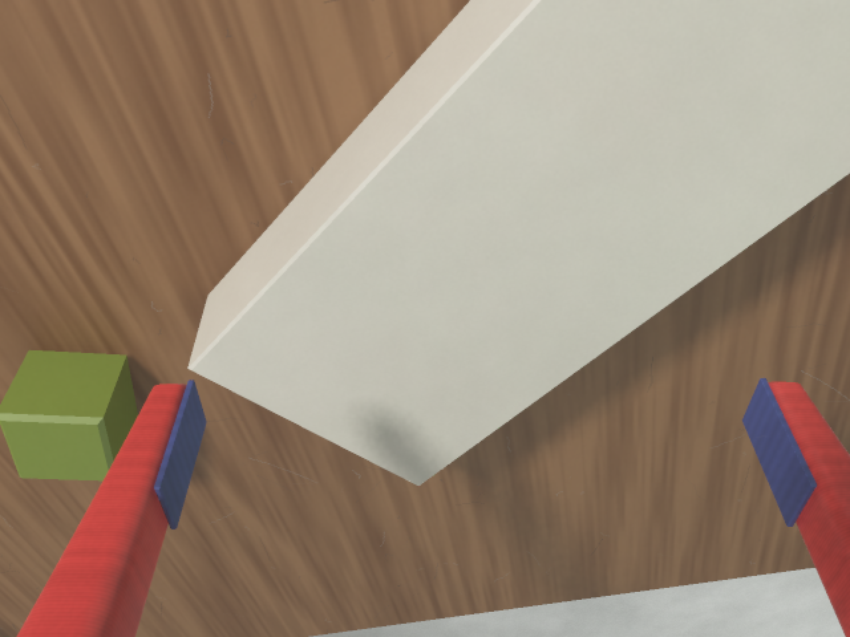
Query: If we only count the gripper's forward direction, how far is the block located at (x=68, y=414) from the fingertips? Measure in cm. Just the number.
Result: 4.3
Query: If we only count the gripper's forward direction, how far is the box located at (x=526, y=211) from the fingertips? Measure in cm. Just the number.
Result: 4.4
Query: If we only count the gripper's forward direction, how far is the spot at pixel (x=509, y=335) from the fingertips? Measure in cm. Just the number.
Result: 4.3
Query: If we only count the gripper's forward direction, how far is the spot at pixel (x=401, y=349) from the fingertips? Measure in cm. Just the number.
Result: 4.2
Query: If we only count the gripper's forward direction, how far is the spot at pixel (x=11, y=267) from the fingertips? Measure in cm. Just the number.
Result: 6.9
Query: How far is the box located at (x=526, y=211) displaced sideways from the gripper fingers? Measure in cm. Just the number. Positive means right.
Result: 1.3
